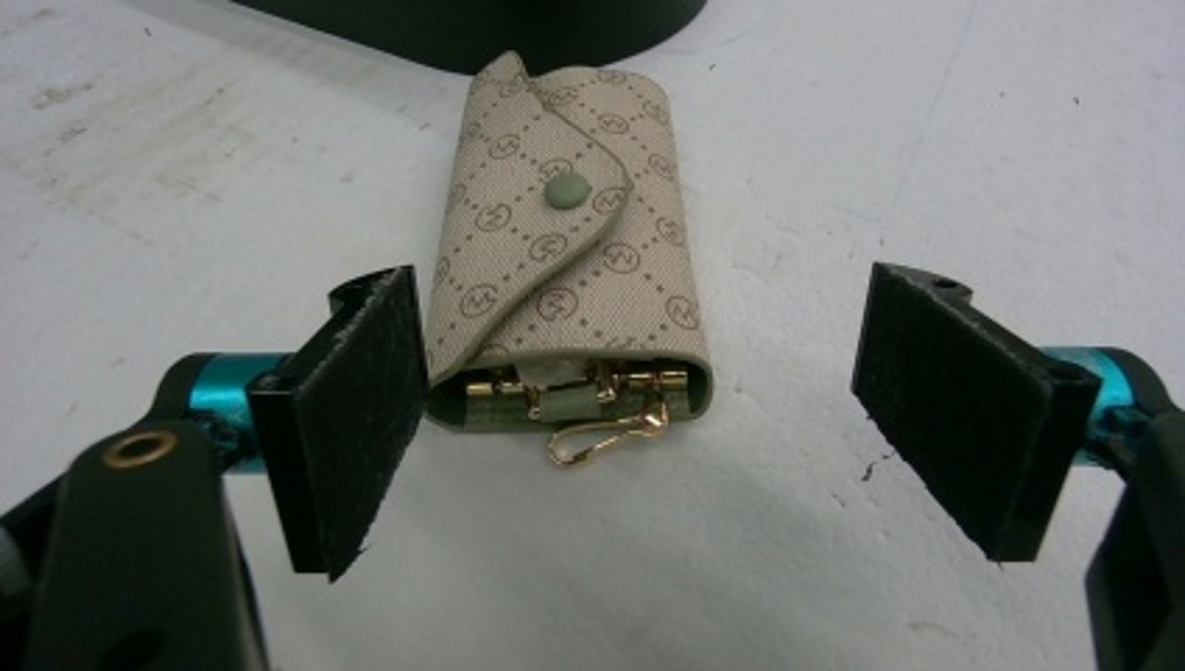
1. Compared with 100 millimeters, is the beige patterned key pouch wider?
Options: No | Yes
No
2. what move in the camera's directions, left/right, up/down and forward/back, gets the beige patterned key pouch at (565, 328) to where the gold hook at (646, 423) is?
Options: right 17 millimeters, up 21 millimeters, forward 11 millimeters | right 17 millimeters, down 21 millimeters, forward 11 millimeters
right 17 millimeters, down 21 millimeters, forward 11 millimeters
